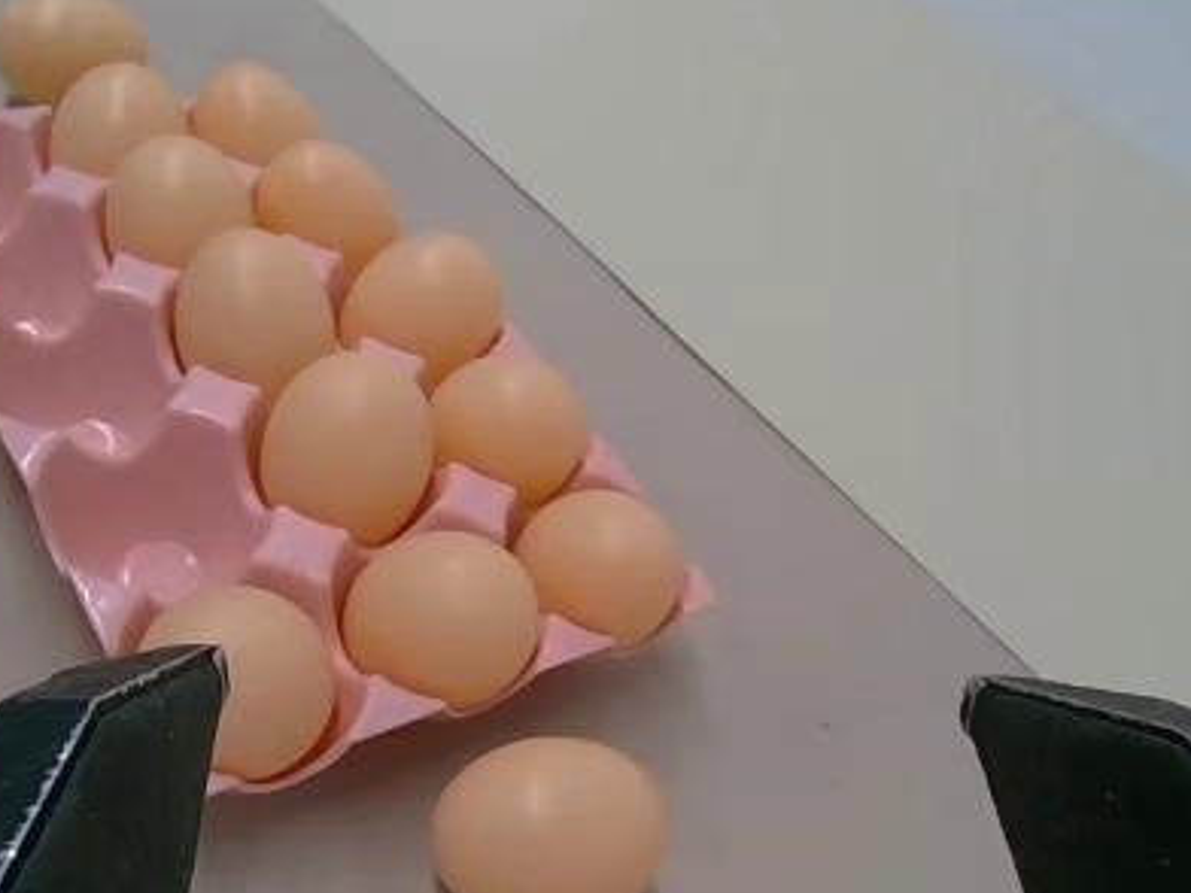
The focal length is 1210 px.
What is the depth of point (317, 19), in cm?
49.5
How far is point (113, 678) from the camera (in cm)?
8.4
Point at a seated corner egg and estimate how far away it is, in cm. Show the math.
Position in the image: (250, 675)
Opposite edges: (204, 592), (301, 761)
Size in pixels = sqrt((301 - 204)**2 + (761 - 592)**2) = 195 px
True size ~ 3.8 cm
Depth = focal length * true size / size in pixels = 1210 * 3.8 / 195 = 23.6 cm
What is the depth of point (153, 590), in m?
0.259
